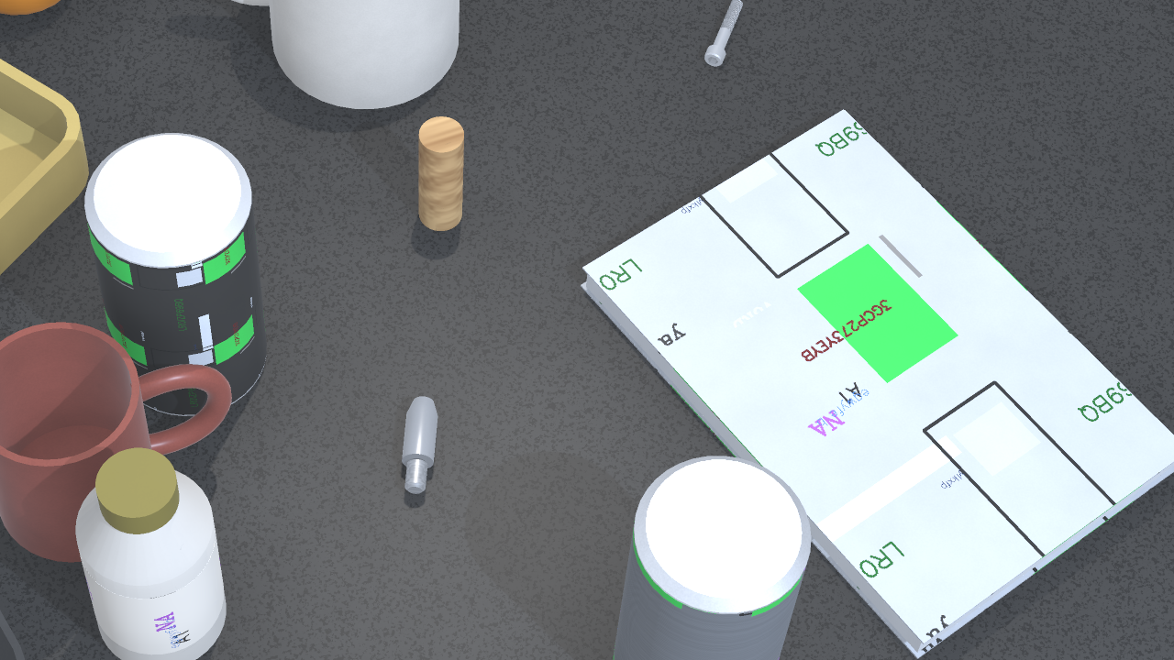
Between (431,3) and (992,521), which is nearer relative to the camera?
(992,521)

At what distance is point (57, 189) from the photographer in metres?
1.081

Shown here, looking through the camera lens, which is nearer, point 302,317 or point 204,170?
point 204,170

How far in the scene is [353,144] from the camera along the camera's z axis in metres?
1.126

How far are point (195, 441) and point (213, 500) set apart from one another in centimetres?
2.8

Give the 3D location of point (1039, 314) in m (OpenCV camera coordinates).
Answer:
(0.203, -0.007, 1.078)

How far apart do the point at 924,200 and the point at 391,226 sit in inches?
9.67

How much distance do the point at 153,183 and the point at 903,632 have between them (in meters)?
0.358

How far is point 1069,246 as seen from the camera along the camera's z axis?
3.671 feet

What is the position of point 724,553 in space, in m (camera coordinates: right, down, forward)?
(0.050, 0.082, 0.882)

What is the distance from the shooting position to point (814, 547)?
3.361 ft

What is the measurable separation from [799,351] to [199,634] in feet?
0.950

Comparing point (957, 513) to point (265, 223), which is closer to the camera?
point (957, 513)

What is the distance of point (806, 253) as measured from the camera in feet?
3.573

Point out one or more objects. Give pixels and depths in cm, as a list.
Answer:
- bolt (723, 36): 116.6 cm
- cylinder (440, 173): 106.5 cm

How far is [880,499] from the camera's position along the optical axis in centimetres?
102.2

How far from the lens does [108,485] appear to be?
0.897m

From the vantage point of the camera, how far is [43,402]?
1009 millimetres
